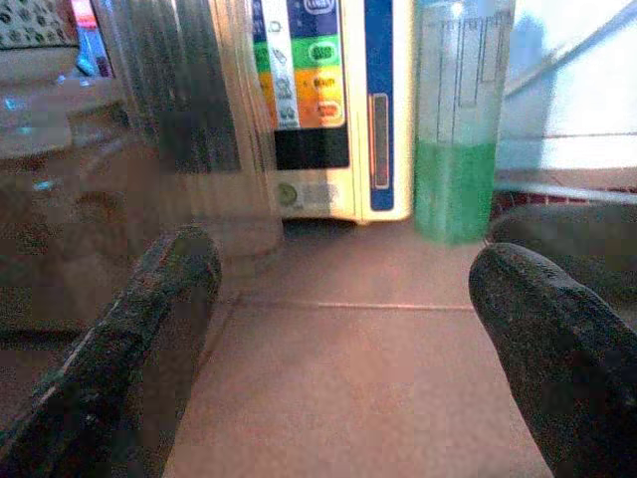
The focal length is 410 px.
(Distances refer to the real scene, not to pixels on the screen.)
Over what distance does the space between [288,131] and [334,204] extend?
0.228 feet

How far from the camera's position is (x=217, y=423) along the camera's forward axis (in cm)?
20.2

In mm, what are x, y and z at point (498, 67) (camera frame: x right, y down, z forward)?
(117, -115, 268)

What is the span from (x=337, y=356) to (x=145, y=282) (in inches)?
6.99

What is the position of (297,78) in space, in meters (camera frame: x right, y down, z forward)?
(-0.019, -0.115, 0.288)

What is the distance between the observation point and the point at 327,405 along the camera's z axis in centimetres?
20.7

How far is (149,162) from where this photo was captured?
0.848ft

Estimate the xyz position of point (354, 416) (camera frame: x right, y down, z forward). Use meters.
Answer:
(0.016, 0.088, 0.200)

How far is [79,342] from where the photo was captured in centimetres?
6.7

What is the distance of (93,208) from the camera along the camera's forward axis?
0.227m

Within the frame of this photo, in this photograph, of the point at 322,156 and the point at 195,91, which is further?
the point at 322,156

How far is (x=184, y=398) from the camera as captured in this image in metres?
0.079

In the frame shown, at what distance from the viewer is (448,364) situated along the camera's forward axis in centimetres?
22.5

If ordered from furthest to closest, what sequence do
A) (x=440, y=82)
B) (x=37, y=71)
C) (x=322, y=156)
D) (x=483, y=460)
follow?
(x=322, y=156) > (x=440, y=82) > (x=37, y=71) > (x=483, y=460)

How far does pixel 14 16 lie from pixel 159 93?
0.235 feet

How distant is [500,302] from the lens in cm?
8.9

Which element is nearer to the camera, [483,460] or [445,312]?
[483,460]

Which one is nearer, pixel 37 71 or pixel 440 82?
pixel 37 71

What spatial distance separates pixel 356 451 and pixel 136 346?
0.153 meters

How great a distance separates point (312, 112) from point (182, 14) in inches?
4.30

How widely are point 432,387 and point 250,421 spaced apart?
9.6 centimetres

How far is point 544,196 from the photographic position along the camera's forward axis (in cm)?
41.3

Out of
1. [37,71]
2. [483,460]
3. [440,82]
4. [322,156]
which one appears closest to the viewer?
[483,460]
